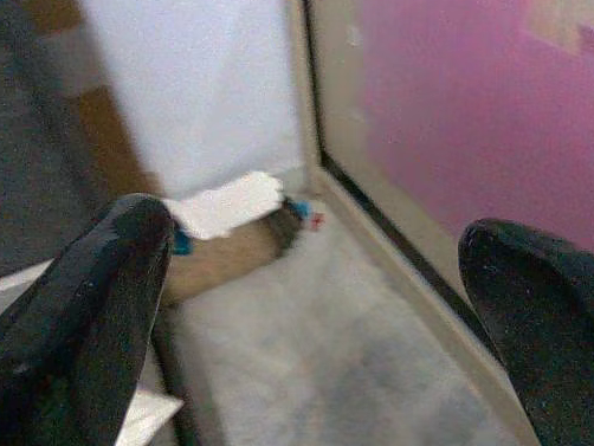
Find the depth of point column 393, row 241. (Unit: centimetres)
97.2 centimetres from the camera.

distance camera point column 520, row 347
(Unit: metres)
Roughly 0.084 metres from the viewpoint.

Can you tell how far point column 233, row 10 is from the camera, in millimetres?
Close to 933 millimetres.

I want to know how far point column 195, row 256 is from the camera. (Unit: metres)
It's about 1.019 metres away.

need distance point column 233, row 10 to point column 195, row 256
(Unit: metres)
Around 0.509 metres, point to point.

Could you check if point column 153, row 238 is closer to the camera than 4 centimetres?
no

